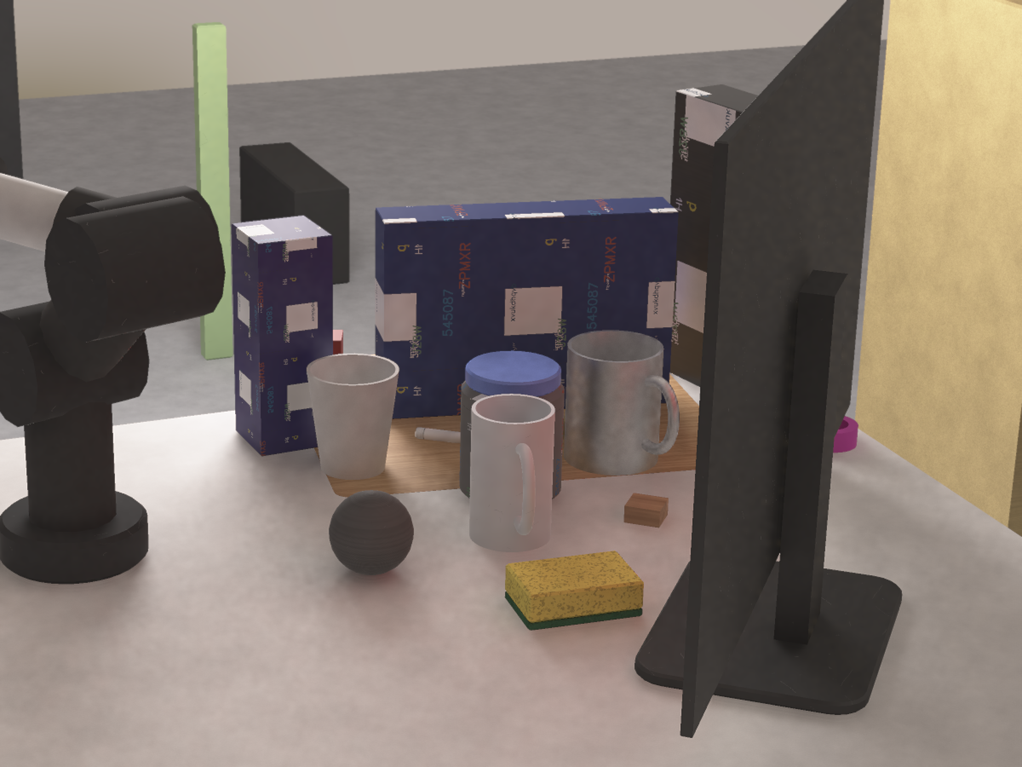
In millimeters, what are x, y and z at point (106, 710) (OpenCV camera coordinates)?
(-280, 226, 1526)

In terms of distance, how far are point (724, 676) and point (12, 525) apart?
22.53 inches

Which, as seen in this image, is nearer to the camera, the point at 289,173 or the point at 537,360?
the point at 537,360

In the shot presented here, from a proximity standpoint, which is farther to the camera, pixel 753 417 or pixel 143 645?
pixel 143 645

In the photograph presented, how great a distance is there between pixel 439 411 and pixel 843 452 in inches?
14.77

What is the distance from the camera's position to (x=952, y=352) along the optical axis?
3224 millimetres

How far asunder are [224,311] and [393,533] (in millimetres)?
2618

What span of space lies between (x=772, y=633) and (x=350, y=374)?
0.496 m

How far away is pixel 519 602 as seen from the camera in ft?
5.472

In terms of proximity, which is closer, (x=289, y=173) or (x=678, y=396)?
(x=678, y=396)

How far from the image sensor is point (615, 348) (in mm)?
1982

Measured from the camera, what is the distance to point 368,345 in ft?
14.422

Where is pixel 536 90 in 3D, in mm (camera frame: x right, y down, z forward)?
(77, -866, 6525)

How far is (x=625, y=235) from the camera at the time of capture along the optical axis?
2036 mm

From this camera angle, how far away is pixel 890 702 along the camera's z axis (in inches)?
61.55

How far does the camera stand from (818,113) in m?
1.523

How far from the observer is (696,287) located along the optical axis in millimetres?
2125

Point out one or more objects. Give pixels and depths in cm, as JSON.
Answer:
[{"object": "mug", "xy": [511, 472], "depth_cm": 175.9}, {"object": "box", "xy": [514, 285], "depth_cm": 203.0}]
